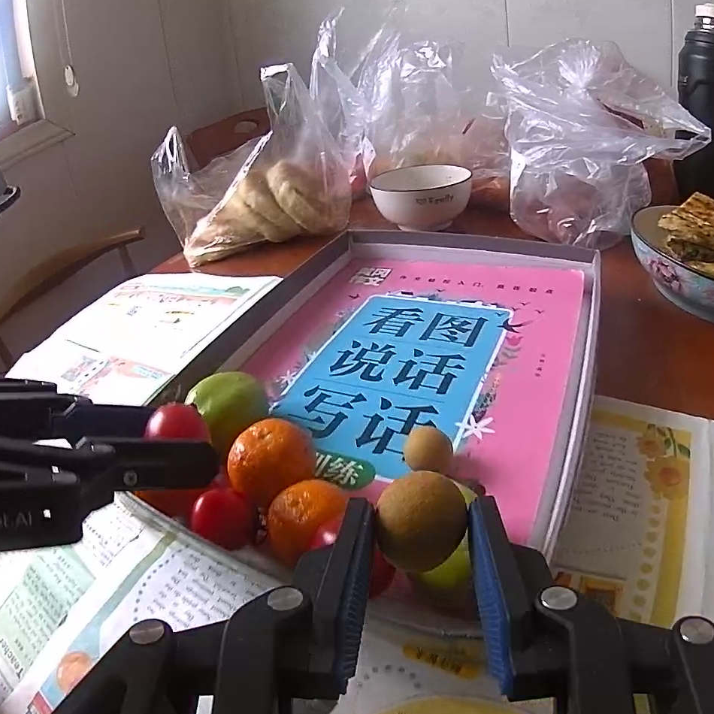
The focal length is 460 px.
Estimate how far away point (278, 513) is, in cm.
17.3
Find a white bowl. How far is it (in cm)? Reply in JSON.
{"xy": [422, 196], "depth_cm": 43.7}
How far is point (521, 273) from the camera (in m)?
0.363
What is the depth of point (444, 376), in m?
0.275
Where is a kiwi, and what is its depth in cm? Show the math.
Pixel: (422, 508)
Endpoints: (421, 470), (421, 571)
Size in pixels = 571 - 470 = 101 px
True size ~ 2.7 cm
Depth = focal length * true size / size in pixels = 460 * 2.7 / 101 = 12.3 cm
